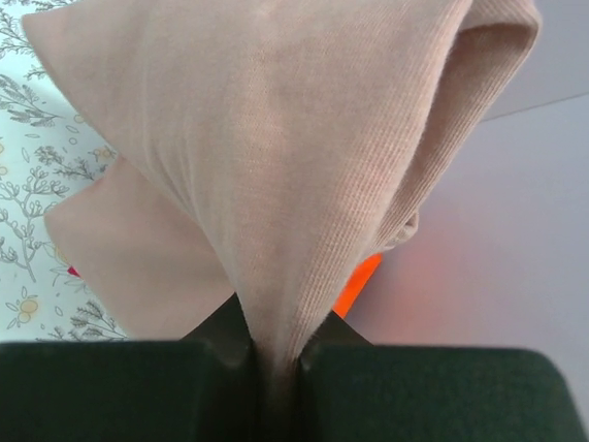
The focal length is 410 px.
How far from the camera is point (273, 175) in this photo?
8.2 cm

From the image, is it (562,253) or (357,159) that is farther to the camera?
(562,253)

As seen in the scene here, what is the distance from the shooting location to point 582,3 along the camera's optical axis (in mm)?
287

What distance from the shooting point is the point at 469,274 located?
14.65 inches

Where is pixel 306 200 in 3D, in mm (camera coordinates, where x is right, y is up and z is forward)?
(2, 4, 77)

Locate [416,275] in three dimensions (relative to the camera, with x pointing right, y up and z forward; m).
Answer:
(0.124, -0.055, 0.419)

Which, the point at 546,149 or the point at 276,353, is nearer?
the point at 276,353

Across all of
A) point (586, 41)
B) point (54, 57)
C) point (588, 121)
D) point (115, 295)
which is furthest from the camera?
point (588, 121)

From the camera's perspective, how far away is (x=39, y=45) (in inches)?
7.76

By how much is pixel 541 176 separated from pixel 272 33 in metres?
0.346

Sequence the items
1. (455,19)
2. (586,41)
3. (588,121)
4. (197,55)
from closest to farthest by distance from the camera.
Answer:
(455,19) < (197,55) < (586,41) < (588,121)

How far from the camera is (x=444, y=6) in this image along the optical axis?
0.070 meters

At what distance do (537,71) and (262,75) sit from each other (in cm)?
35.5

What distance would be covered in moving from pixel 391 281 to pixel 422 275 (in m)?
0.039

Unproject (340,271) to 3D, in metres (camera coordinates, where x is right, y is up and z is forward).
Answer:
(0.009, -0.009, 0.075)

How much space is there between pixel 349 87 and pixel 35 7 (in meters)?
0.418

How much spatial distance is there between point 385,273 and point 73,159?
1.114 ft

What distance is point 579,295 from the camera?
0.971ft

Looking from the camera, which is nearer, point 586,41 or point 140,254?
point 140,254

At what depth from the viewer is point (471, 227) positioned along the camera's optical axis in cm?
39.1

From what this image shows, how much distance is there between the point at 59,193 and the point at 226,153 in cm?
34.4

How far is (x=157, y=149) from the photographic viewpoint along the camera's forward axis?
12.3cm

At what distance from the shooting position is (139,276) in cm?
22.1
